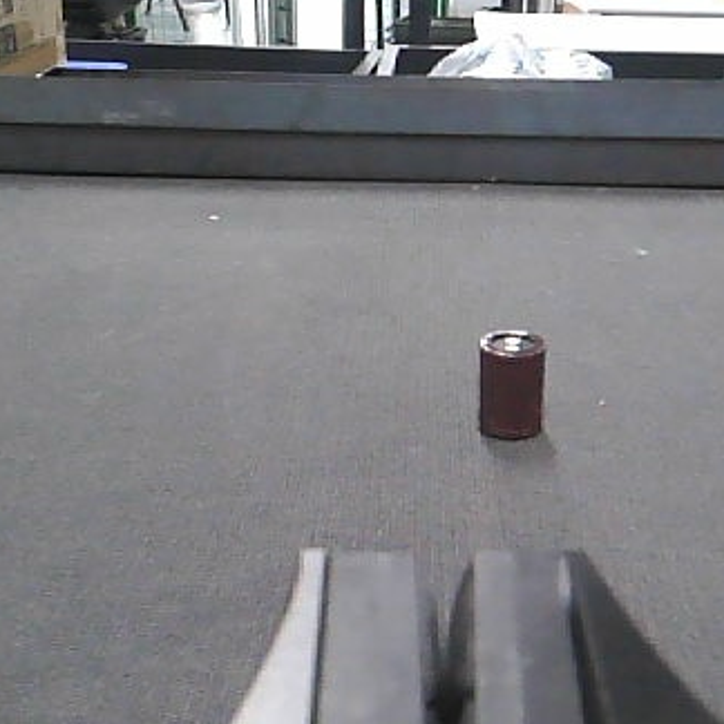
Question: Width across the cylindrical capacitor at (512,356), please. Tell me briefly.
Answer: I'd say 2.7 cm.

Question: What's the real length of the cylindrical capacitor at (512,356), longest dimension? Tell me briefly.
Answer: It's 4.9 cm long.

Question: The plastic bag at (501,56) is how far from the camera? Tell me briefly.
Answer: The camera is 165.0 cm from the plastic bag at (501,56).

Question: how far between the cylindrical capacitor at (512,356) and the plastic bag at (501,56)
Tell me briefly.
Answer: I'd say 124.8 cm.

